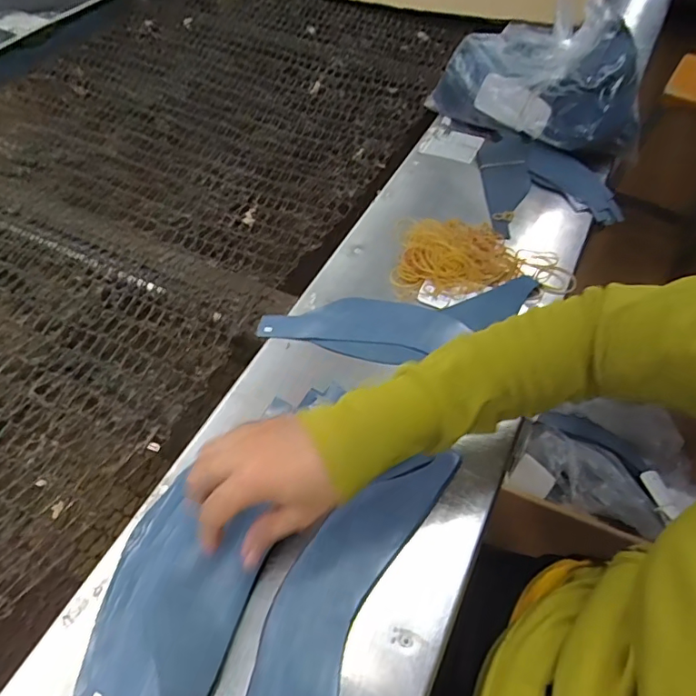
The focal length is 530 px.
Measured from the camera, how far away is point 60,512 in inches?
18.40

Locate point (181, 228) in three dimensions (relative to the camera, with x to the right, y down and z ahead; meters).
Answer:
(-0.221, -0.158, 0.702)

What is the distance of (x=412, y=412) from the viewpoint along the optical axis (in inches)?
13.47

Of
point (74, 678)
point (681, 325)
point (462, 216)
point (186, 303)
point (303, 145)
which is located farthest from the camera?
point (303, 145)

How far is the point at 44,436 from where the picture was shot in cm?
51.6

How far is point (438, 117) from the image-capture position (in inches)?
32.20

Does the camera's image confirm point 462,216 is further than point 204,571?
Yes

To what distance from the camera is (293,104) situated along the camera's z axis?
893 mm

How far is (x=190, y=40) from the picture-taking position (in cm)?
101.0

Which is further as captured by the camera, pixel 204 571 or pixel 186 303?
pixel 186 303

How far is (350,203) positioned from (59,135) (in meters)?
0.475

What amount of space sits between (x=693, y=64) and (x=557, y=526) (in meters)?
1.274

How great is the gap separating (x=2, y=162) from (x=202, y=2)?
1.867 ft

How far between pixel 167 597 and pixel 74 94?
86.8 cm

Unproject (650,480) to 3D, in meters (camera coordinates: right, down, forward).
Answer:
(0.579, 0.254, 1.002)

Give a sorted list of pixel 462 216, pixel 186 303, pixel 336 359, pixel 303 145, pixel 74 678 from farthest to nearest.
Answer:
pixel 303 145
pixel 462 216
pixel 186 303
pixel 336 359
pixel 74 678

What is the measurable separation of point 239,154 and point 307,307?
0.367 m

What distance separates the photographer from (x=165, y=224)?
0.708m

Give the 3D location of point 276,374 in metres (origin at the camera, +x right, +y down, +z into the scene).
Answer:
(-0.070, 0.026, 0.515)

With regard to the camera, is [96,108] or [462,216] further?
[96,108]

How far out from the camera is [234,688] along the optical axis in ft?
1.180

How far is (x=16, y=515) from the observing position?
46.7cm

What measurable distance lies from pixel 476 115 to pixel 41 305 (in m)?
0.640
